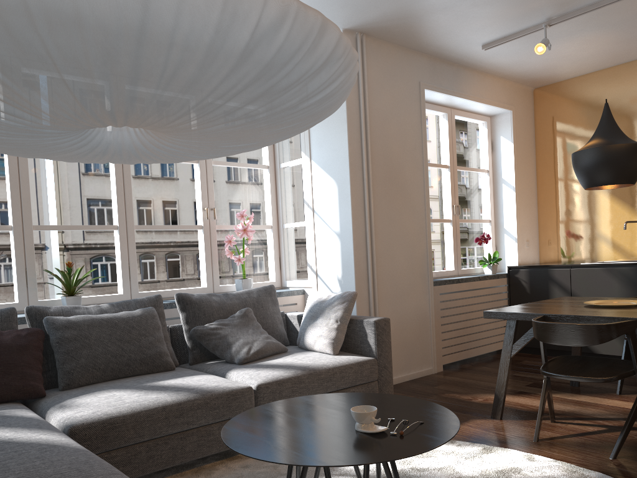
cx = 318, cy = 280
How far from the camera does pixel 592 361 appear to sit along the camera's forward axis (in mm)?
3085

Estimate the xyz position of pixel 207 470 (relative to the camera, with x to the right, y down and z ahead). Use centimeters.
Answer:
(-57, 97, 282)

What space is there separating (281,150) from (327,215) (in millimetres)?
14026

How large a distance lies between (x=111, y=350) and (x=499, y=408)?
2.36 m

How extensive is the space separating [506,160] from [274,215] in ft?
8.58

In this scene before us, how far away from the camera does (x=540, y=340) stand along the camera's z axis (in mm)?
2933

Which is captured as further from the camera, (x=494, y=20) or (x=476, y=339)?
(x=476, y=339)

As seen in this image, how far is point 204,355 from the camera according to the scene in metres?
3.62

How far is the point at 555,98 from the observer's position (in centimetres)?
583

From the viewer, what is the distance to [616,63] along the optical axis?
529 cm

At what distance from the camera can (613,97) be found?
539cm

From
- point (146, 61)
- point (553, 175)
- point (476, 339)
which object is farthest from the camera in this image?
point (553, 175)

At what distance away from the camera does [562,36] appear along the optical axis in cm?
454

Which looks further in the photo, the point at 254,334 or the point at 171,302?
the point at 171,302

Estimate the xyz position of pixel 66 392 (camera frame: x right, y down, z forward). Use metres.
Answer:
(-1.31, 0.59, 2.87)

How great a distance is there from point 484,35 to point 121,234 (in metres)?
3.25

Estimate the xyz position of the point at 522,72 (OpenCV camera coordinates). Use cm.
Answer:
(201, -205, 542)

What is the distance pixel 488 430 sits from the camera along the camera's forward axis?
10.7ft

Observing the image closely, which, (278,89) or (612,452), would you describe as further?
(612,452)

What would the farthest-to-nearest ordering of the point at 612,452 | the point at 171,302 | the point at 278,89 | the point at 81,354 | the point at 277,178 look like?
the point at 277,178 > the point at 171,302 > the point at 81,354 > the point at 612,452 > the point at 278,89

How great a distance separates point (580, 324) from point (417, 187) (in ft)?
7.48

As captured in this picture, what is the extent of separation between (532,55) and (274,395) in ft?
12.9

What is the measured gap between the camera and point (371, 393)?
2.37m
